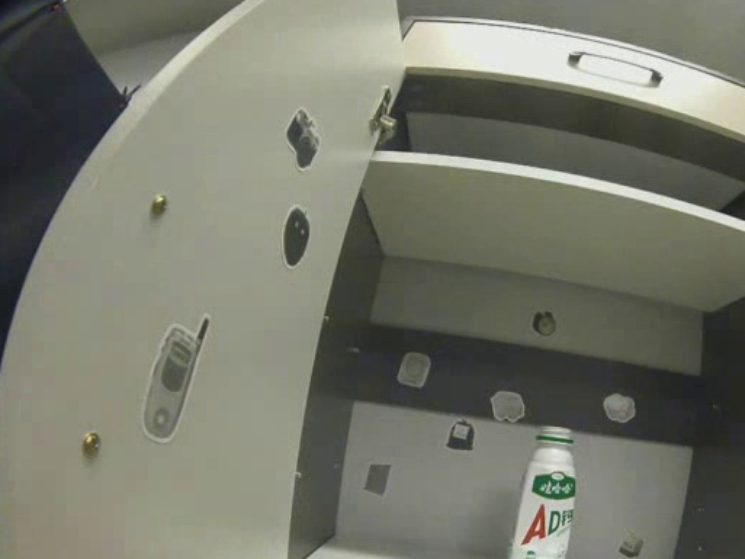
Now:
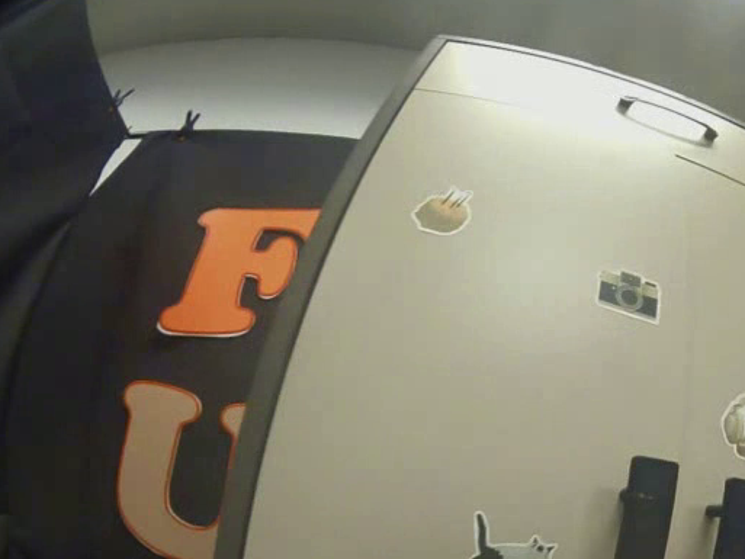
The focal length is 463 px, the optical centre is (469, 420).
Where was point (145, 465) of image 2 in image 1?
hidden
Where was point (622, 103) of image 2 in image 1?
[571, 58]
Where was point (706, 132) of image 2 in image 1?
[652, 76]
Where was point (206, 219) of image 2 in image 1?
hidden
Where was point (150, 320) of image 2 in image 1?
hidden
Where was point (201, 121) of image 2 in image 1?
hidden
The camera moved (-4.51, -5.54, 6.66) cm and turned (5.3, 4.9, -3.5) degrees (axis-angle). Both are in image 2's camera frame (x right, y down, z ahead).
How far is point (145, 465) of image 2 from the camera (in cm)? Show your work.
Same point in image 1: hidden, so can't triangulate
Depth by eye ~ 62.3 cm
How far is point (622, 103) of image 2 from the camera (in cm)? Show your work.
Same point in image 1: (571, 58)
Lens distortion: too large to triangulate
Depth by eye ~ 36.0 cm
